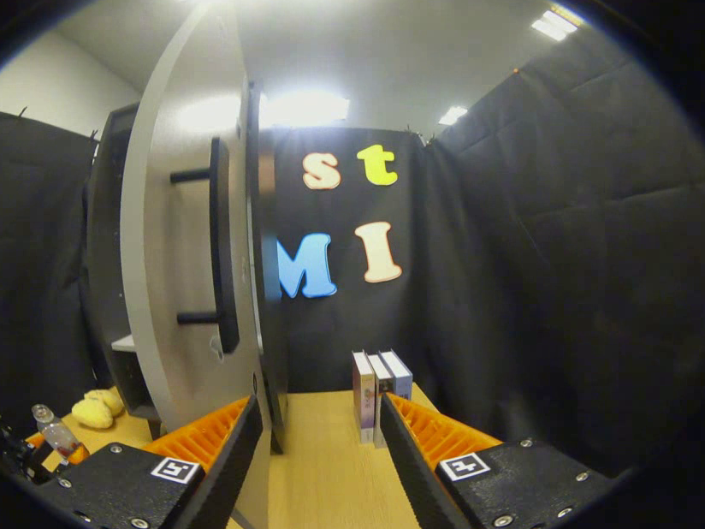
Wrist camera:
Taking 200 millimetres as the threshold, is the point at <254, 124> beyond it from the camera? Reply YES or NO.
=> YES.
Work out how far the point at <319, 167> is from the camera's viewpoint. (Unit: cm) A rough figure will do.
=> 117 centimetres.
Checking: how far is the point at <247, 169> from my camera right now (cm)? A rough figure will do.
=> 40 centimetres.
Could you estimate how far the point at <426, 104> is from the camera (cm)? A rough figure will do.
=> 237 centimetres.
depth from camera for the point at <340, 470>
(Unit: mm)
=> 420 millimetres.
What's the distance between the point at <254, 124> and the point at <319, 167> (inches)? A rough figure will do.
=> 32 inches.
